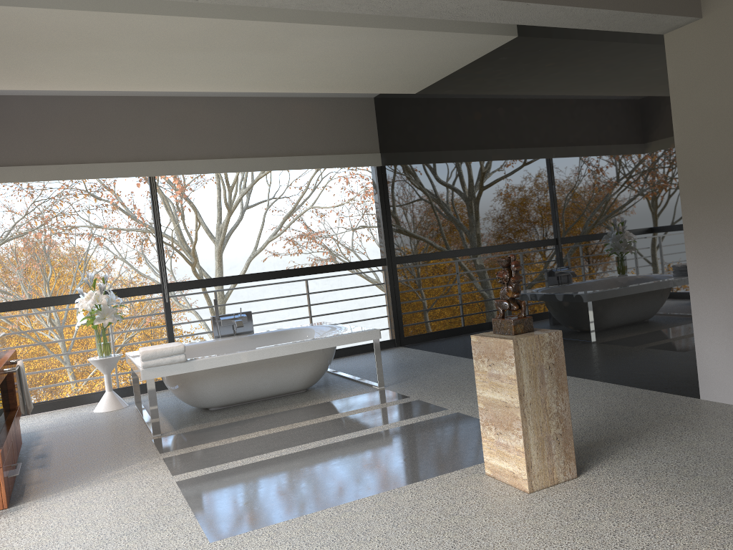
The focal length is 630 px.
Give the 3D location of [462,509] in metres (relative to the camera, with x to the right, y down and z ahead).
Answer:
(0.42, 1.05, 2.76)

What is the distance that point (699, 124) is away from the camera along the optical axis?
12.6 feet

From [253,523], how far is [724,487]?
2048mm

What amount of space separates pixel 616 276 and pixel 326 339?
2.29 metres

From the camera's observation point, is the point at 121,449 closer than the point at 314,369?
Yes

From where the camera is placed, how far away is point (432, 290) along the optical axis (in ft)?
22.4

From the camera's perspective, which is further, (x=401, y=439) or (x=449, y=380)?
(x=449, y=380)

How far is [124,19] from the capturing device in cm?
399

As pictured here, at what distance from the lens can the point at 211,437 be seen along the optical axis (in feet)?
14.6

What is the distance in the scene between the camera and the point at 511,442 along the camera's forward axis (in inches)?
115

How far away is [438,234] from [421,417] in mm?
2692

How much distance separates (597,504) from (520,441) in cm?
40

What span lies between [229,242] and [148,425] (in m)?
3.83

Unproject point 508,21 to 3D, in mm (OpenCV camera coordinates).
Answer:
(766, -1333, 3420)

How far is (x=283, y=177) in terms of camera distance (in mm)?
9135

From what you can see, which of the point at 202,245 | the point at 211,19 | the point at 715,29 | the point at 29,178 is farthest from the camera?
the point at 202,245

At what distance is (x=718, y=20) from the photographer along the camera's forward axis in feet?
12.0

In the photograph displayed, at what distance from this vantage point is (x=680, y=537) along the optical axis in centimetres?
231

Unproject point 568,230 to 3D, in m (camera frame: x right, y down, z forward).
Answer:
(1.57, -0.30, 4.92)

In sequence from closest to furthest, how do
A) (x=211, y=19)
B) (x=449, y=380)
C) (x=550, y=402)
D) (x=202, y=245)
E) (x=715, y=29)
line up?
(x=550, y=402) → (x=715, y=29) → (x=211, y=19) → (x=449, y=380) → (x=202, y=245)

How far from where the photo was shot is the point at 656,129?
162 inches

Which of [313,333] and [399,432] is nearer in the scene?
[399,432]

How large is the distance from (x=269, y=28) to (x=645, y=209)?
9.34 ft
